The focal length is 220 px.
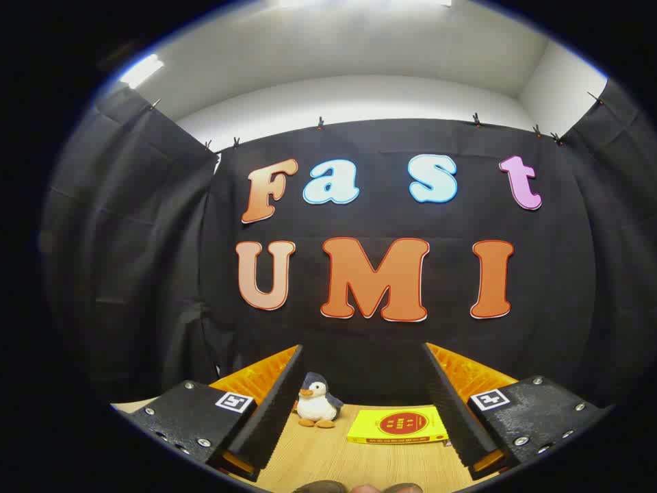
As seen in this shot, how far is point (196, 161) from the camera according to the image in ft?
3.745

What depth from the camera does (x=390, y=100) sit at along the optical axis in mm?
967

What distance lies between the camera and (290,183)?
999 mm

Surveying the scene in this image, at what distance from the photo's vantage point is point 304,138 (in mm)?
1049

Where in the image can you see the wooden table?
[324,455]

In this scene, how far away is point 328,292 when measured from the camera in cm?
81.3

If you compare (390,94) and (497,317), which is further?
(390,94)

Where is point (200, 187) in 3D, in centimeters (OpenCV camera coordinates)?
(-78.8, -40.3, 115.7)

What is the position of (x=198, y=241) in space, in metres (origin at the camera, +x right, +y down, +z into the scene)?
(-0.732, -0.040, 1.112)

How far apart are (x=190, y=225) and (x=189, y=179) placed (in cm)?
32.4

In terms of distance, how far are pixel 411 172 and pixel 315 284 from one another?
0.627 metres

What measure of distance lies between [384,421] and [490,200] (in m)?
0.941

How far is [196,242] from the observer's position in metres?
1.100

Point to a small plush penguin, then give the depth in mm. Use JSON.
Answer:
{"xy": [317, 404], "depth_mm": 493}

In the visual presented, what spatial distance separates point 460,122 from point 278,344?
142.3 cm

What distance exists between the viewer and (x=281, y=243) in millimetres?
928

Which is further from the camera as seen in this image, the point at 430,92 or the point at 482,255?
the point at 430,92

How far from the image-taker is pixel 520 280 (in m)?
0.578

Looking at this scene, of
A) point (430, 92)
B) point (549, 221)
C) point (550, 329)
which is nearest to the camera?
point (550, 329)
